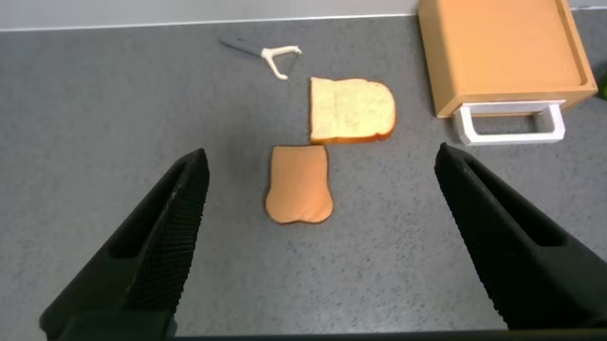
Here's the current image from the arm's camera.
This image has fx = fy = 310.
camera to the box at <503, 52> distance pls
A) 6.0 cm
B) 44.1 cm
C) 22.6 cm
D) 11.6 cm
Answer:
B
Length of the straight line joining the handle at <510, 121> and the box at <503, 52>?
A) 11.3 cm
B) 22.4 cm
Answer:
A
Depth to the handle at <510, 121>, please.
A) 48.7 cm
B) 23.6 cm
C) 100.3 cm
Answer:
A
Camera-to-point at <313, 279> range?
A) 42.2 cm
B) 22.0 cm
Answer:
A
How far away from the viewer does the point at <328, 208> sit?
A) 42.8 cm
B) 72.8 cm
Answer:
A
